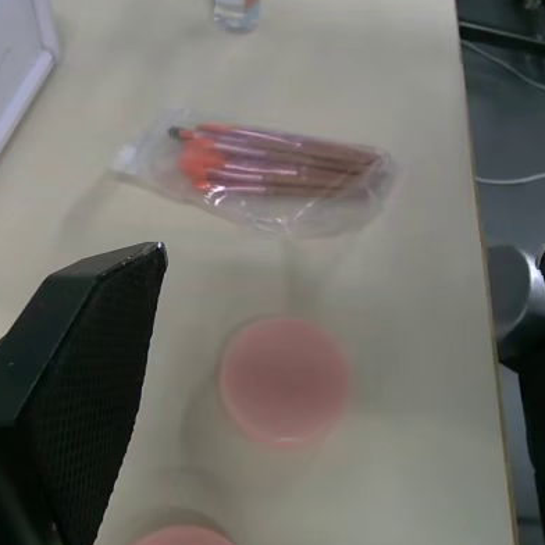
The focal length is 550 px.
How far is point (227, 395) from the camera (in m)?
0.219
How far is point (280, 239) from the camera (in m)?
0.280
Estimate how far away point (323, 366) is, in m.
0.234
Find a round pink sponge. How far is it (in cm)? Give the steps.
Pixel: (285, 380)
Edge pixels: (220, 382), (349, 382)
Size in the image = 349 - 220 = 129 px
True size ≈ 5.4 cm
Distance from the camera = focal length * true size / size in the image = 550 * 5.4 / 129 = 23.0 cm
